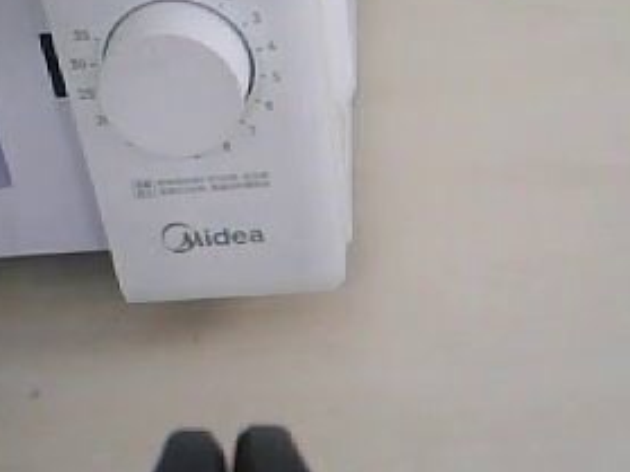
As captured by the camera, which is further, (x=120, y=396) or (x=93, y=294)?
(x=93, y=294)

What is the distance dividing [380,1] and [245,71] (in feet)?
1.037

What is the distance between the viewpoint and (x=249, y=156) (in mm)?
356

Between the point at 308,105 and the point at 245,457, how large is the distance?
247 millimetres

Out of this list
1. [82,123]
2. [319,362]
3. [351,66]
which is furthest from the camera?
[351,66]

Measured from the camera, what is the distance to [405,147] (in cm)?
50.1

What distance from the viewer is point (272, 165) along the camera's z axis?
14.08 inches

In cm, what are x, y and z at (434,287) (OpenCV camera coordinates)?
(4.4, 1.9, 42.1)

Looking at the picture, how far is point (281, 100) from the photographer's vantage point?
0.344 metres

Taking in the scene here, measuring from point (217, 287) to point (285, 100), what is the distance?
0.082 meters

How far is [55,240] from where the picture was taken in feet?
1.401

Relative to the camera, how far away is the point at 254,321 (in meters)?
0.417

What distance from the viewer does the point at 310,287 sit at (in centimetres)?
39.2

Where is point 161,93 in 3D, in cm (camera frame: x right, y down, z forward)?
(-4.5, -4.2, 32.6)

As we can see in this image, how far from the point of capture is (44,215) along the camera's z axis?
0.420 m

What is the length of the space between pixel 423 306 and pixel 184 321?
0.296 feet

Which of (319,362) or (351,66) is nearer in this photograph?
(319,362)
